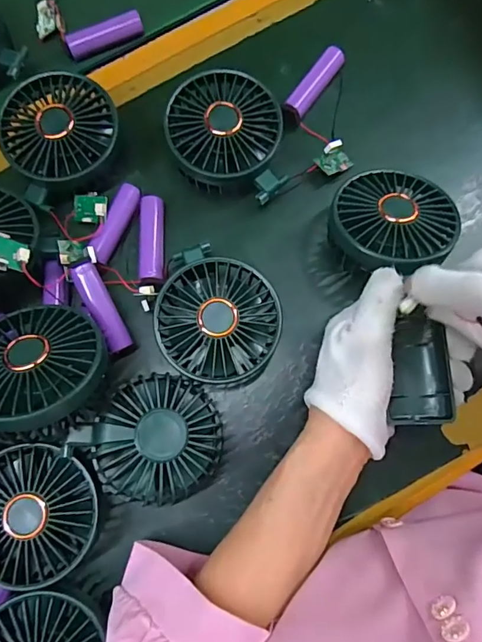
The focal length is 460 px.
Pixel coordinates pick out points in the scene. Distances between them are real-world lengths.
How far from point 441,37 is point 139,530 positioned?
0.48 m

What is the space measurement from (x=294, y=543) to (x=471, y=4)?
0.47 m

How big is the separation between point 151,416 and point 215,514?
0.10 meters

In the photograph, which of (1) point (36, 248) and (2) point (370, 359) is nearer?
(2) point (370, 359)

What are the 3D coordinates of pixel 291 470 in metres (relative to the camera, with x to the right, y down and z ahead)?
(0.030, 0.090, 0.275)

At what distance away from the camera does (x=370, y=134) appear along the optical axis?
38.5 centimetres

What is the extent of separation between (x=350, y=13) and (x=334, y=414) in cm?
35.8

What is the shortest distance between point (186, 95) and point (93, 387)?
225mm

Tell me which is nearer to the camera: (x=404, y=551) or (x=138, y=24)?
(x=404, y=551)

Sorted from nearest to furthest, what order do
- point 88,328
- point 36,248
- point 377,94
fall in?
point 88,328
point 36,248
point 377,94

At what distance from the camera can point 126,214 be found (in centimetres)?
35.4

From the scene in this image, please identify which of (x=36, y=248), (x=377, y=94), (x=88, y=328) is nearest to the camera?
(x=88, y=328)

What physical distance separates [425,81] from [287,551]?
0.39 meters

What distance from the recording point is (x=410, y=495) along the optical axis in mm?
336

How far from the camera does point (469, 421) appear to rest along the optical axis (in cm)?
34.5

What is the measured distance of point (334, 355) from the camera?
282 millimetres

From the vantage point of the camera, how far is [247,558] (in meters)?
0.27

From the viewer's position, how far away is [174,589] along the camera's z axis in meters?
0.27

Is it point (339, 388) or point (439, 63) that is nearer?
point (339, 388)

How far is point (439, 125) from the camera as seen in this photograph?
393mm

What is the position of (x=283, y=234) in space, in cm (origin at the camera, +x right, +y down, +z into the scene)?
(3.4, -7.0, 37.1)

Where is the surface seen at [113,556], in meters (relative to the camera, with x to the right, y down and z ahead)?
(-0.093, 0.171, 0.331)

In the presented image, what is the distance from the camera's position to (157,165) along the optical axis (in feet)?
1.26
